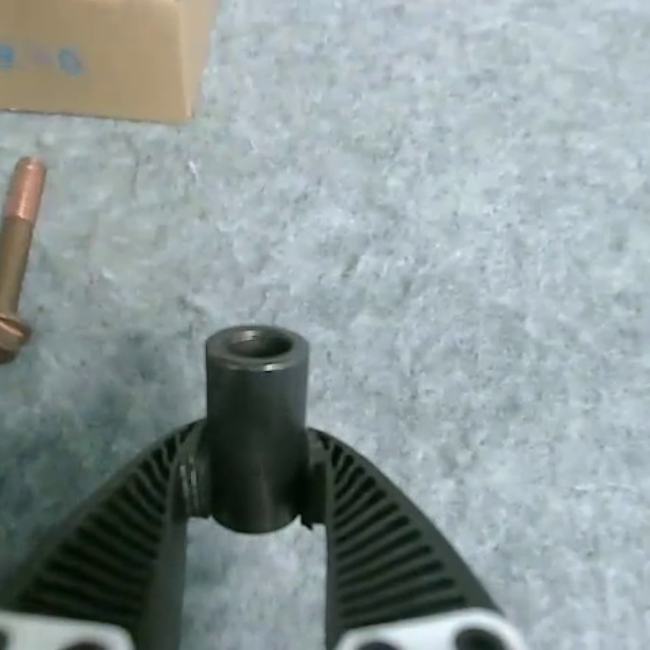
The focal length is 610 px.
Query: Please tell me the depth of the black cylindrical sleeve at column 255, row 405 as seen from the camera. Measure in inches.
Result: It's 4.2 in away.
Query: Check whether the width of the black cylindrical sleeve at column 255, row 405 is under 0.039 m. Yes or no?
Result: Yes
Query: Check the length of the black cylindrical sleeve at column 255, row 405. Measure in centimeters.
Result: 4.0 cm.
